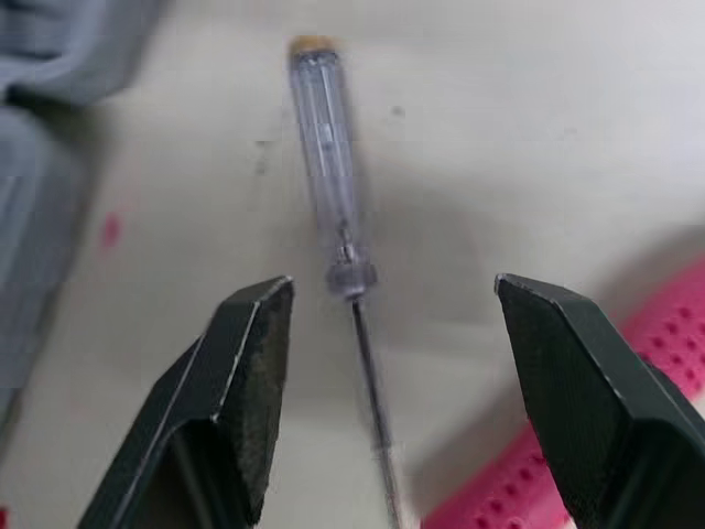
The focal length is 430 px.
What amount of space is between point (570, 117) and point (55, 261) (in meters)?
0.152

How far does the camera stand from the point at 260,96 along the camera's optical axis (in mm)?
131

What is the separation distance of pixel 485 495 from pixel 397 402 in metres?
0.031

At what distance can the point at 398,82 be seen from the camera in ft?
0.424

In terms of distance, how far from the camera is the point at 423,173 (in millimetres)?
126

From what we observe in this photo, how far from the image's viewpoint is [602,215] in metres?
0.122

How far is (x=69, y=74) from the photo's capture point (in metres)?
0.114

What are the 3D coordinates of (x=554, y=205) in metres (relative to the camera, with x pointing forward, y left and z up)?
(0.123, -0.058, 0.018)

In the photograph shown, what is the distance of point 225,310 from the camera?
0.245 feet

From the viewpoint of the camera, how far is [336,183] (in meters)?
0.123

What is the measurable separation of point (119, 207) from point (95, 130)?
25 mm

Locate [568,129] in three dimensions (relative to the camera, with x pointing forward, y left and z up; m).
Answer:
(0.126, -0.064, 0.041)

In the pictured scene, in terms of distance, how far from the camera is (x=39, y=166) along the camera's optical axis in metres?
0.107

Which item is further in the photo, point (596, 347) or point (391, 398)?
point (391, 398)

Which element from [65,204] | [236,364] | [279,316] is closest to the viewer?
[236,364]

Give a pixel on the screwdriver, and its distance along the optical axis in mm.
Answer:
[326, 143], 124 mm

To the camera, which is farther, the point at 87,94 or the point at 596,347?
the point at 87,94

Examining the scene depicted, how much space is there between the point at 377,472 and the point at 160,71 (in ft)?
0.442
